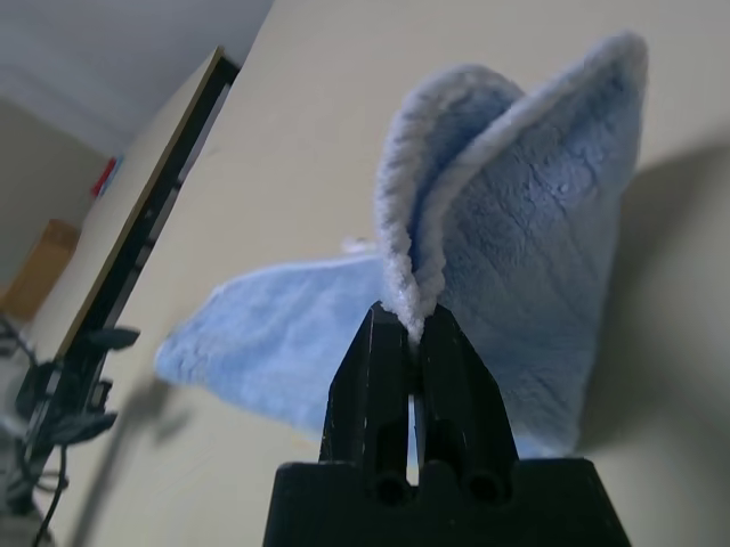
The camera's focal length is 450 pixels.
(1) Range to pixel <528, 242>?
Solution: about 5.6 in
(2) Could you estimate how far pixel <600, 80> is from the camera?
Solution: about 5.0 in
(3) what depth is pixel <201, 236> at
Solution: about 24.0 in
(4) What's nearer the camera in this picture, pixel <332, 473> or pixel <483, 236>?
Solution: pixel <332, 473>
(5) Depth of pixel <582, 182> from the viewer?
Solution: about 5.6 in
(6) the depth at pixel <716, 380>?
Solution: about 5.5 in
